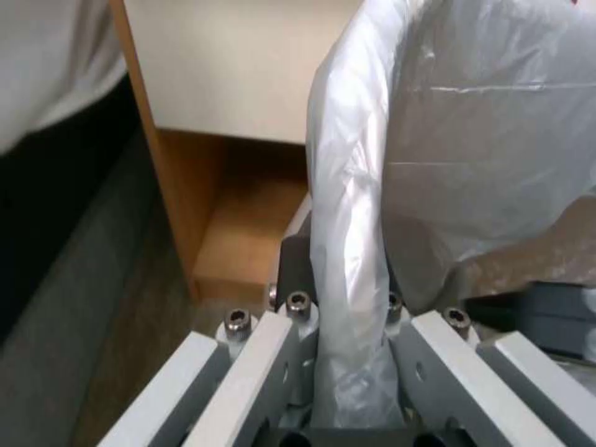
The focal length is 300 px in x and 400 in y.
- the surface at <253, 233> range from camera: 54 centimeters.
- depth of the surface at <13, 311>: 31 centimeters.
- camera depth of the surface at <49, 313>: 37 centimeters.
